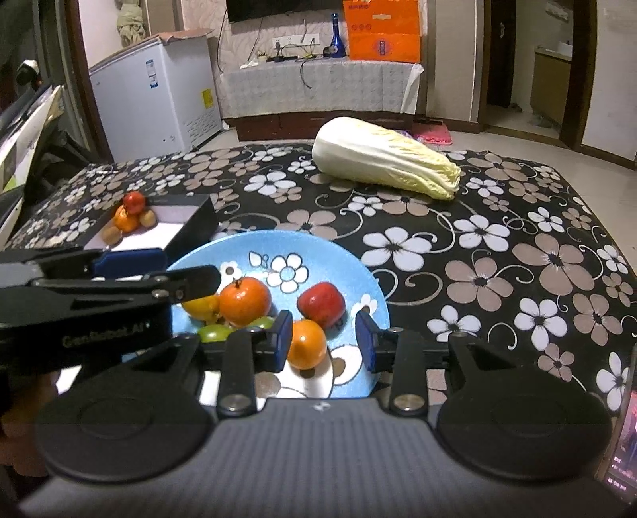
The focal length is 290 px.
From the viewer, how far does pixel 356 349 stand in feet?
0.656

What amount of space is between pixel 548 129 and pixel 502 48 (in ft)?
3.381

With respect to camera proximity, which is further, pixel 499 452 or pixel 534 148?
pixel 534 148

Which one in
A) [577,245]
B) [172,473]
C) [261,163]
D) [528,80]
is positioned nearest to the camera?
[172,473]

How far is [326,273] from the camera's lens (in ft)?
0.838

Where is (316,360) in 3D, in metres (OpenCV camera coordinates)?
(-0.005, 0.077, 0.186)

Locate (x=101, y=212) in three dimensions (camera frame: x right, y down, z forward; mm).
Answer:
(-410, -60, 430)

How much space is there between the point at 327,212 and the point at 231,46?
2176 mm

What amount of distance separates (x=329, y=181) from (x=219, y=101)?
2.155 meters

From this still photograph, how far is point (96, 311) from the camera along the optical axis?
84 mm

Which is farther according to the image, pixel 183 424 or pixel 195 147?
pixel 195 147

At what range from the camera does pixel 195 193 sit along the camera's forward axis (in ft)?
1.421

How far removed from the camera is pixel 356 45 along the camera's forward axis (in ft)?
4.552

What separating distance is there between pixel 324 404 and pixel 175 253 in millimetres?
262

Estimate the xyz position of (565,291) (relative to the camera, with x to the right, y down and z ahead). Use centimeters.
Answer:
(25.0, 4.8, 22.7)

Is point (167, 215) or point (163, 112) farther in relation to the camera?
point (163, 112)

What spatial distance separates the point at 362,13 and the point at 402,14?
218mm

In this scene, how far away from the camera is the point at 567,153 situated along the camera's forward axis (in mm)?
1714

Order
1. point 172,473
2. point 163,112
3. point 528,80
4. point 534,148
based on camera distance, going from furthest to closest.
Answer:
point 528,80 > point 534,148 > point 163,112 > point 172,473

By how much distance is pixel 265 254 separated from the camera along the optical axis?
0.913 feet

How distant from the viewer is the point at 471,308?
0.233m

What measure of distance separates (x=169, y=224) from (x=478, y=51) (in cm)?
211.7

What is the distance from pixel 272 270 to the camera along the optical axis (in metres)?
0.274
